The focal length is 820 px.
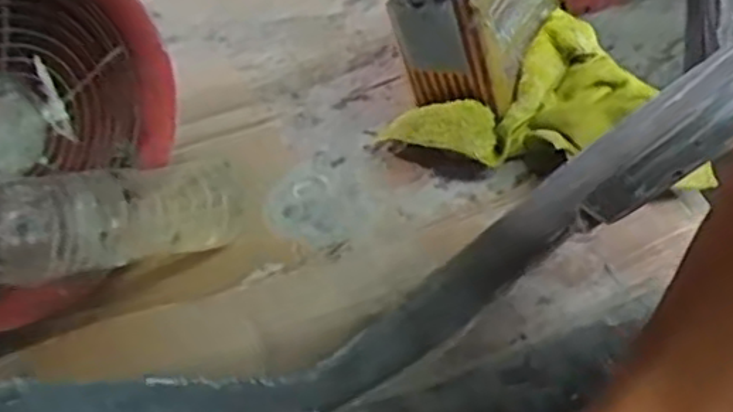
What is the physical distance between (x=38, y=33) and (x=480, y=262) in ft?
1.189

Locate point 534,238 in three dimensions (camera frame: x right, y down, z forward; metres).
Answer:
(0.113, 0.022, 0.545)

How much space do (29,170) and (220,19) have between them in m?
0.377

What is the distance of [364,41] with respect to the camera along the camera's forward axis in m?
0.918

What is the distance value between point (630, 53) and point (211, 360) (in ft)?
5.568

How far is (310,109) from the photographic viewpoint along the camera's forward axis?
854 mm

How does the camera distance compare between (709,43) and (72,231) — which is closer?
(72,231)

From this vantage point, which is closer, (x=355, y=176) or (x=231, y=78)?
(x=355, y=176)

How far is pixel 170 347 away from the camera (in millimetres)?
629

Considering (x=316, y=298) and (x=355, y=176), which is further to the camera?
(x=355, y=176)

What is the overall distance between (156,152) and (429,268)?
0.258 m

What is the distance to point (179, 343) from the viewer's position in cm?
63.2

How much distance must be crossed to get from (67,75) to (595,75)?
457mm

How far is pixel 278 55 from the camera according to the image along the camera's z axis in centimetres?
91.9

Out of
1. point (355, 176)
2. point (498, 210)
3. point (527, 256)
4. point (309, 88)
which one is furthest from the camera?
point (309, 88)

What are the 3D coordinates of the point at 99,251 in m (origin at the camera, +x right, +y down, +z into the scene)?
(-0.199, 0.034, 0.640)

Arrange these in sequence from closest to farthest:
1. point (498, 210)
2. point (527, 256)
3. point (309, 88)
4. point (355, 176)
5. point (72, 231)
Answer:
point (527, 256), point (72, 231), point (498, 210), point (355, 176), point (309, 88)

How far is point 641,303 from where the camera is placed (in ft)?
1.858

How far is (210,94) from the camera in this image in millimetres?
882

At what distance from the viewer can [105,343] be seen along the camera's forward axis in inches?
24.58

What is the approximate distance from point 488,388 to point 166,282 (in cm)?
30.4

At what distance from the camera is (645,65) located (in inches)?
76.56

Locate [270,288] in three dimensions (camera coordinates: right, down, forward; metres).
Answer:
(-0.077, 0.066, 0.677)
